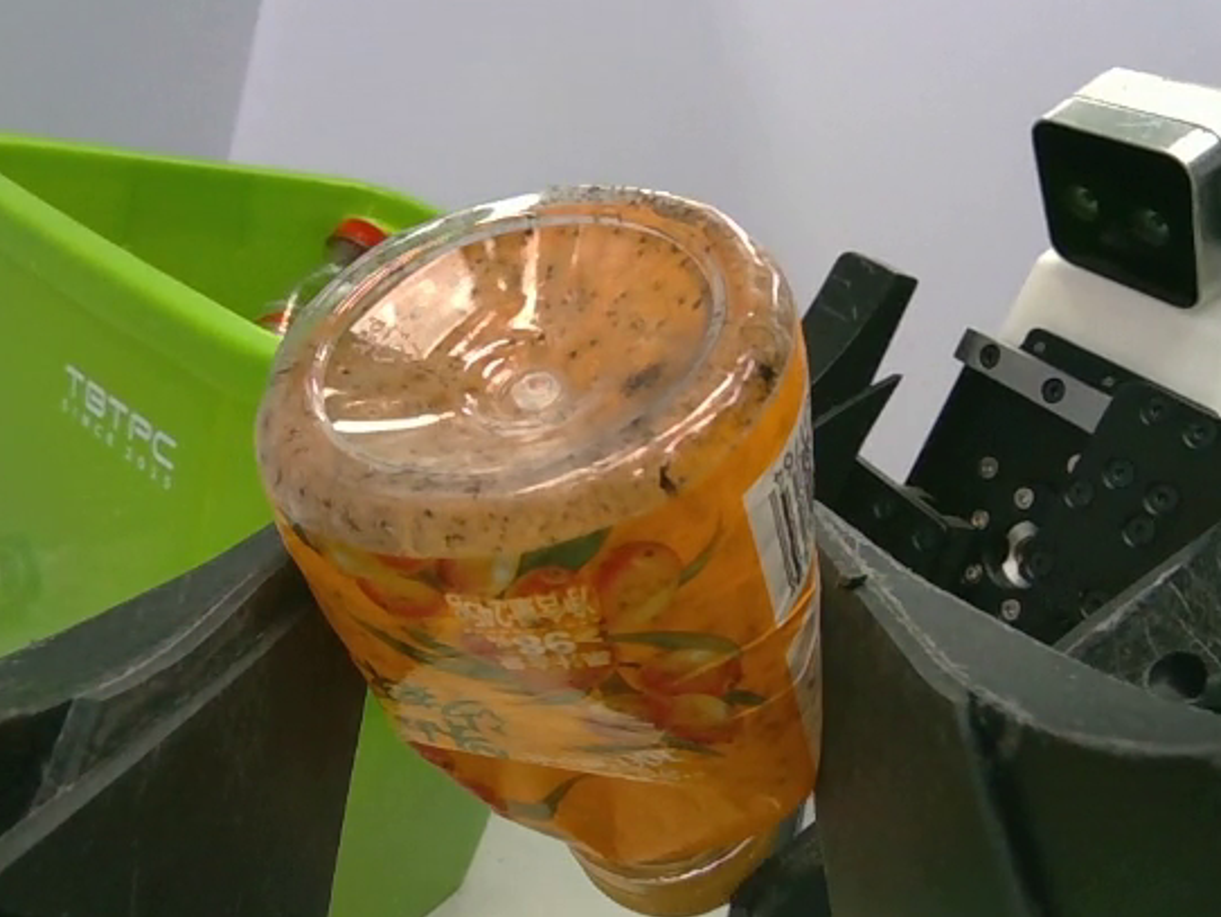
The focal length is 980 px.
**Question:** If someone slid the orange bottle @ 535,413 over to the lime-green bin @ 129,271, would it travel up or down in the frame?
**Answer:** up

**Question:** Quick one: is the orange bottle farther from the lens than the lime-green bin @ 129,271, or closer?
**Answer:** closer

**Question:** At a 0.03 meters opening, is the orange bottle narrow enough for the gripper fingers?
**Answer:** no

**Question:** Keeping the orange bottle where it is, which way must the lime-green bin @ 129,271 be moved to reach it, right or left?
**Answer:** right

